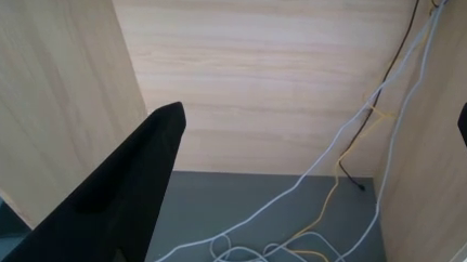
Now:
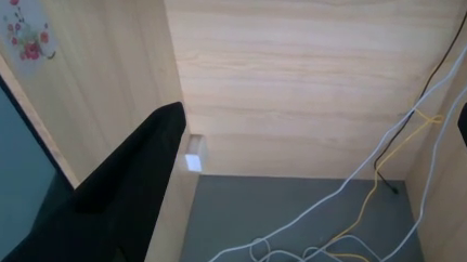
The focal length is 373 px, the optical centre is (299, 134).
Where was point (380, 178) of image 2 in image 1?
[346, 175]
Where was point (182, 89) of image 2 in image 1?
[139, 84]
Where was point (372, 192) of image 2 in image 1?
[334, 188]
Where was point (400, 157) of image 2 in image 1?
[365, 154]
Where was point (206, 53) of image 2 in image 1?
[158, 48]
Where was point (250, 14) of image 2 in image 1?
[199, 8]
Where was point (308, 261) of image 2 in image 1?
[267, 257]
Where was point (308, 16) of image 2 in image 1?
[257, 11]
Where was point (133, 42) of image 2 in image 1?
[67, 35]
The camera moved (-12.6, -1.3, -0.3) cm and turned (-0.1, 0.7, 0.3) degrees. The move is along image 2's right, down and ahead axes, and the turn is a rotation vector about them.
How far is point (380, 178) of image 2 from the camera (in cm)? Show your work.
Same point in image 1: (346, 175)
Lens distortion: small
Corrected for the turn = (346, 175) rotated by (0.1, -0.7, -0.3) degrees = (342, 174)
Parallax in x = 342 - 380 = -38 px
Pixels from centre = 342 - 299 = 43 px
Depth = (focal length × move right - pixels from centre × move ahead) / parallax = (373 × (-12.6) - 43 × (-0.3)) / (-38) = (-4699.8 - (-12.9)) / (-38) = -4686.9 / (-38) = 123.3 cm
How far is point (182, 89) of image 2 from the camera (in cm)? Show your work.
Same point in image 1: (139, 84)
Lens distortion: small
Corrected for the turn = (139, 84) rotated by (0.1, -0.7, -0.3) degrees = (133, 84)
Parallax in x = 133 - 182 = -49 px
Pixels from centre = 133 - 299 = -166 px
Depth = (focal length × move right - pixels from centre × move ahead) / parallax = (373 × (-12.6) - (-166) × (-0.3)) / (-49) = (-4699.8 - 49.8) / (-49) = -4749.6 / (-49) = 96.9 cm
